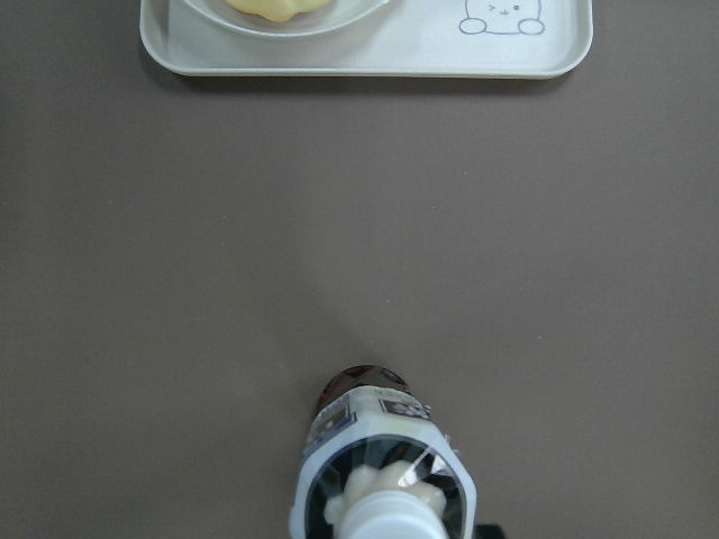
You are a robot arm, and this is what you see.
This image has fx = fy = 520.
the point at (402, 40) range from camera - 36.2 cm.
the point at (227, 465) range from camera - 33.3 cm.
the point at (527, 184) range from camera - 35.5 cm.
the point at (142, 55) range from camera - 36.0 cm.
the point at (163, 292) range from camera - 34.4 cm.
